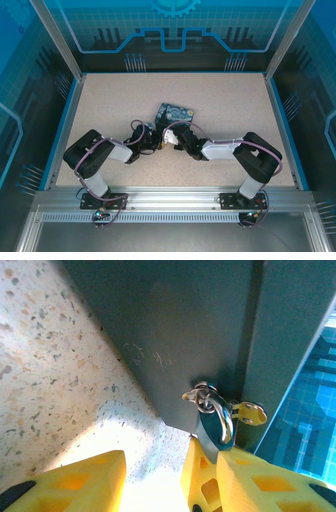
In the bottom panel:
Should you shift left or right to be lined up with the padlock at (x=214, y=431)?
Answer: right
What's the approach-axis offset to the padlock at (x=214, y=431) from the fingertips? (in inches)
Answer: 0.3
